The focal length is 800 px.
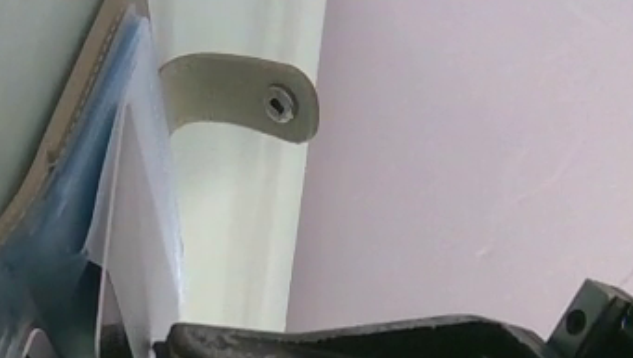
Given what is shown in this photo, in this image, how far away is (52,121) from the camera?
0.143 m

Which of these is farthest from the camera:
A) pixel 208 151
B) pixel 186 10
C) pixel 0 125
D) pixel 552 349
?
pixel 208 151

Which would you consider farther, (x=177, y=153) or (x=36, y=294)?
(x=177, y=153)

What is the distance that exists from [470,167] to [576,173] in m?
0.085

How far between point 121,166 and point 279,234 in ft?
1.327

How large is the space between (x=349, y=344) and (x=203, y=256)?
0.136 m

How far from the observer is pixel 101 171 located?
0.147m

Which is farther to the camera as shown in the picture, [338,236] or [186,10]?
[338,236]

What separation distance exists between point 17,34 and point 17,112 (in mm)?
12

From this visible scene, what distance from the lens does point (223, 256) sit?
13.83 inches

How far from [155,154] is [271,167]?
0.295m

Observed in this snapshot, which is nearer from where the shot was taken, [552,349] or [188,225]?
[552,349]

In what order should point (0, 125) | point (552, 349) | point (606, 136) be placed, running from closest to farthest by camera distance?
point (0, 125) < point (552, 349) < point (606, 136)

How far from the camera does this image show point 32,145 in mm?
137

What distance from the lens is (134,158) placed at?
0.168 metres

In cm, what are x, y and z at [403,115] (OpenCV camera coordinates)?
(7.2, -5.3, 74.2)

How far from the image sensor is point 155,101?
189 millimetres

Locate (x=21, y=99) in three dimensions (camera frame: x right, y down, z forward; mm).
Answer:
(-50, -14, 130)

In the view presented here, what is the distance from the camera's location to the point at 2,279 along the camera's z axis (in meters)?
0.122

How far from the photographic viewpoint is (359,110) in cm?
74.4

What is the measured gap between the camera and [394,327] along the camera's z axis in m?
0.186

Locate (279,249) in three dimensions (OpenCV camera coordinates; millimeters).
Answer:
(-28, 50, 571)

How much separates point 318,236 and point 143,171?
0.589 meters
